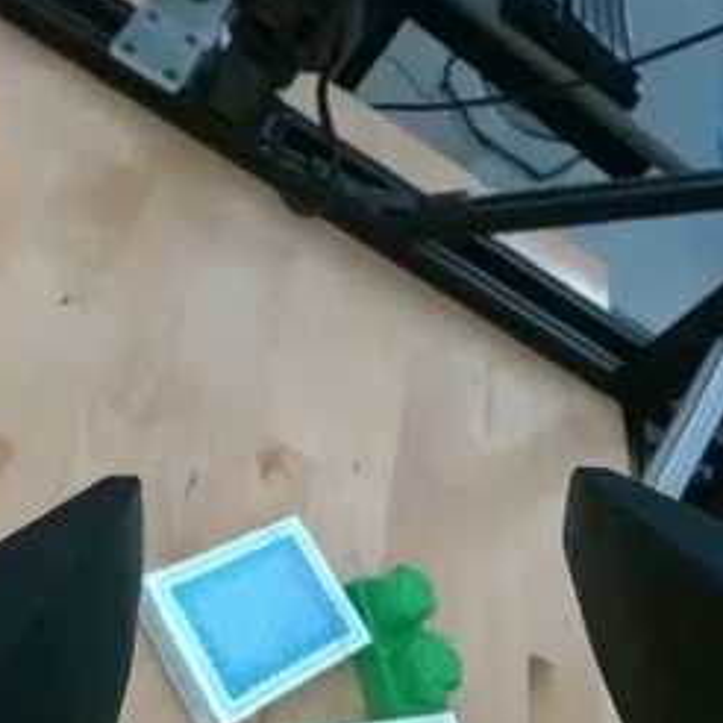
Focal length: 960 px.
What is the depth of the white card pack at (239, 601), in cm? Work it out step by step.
Actual span ≈ 6.6 cm
Edges: (212, 550), (288, 692)
Span in pixels = sqrt((288 - 212)^2 + (692 - 550)^2) = 161 px
Depth = focal length * actual span / span in pixels = 960 * 6.6 / 161 = 39.4 cm
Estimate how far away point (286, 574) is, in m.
0.419
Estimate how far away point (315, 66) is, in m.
0.605
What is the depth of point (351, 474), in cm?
50.5
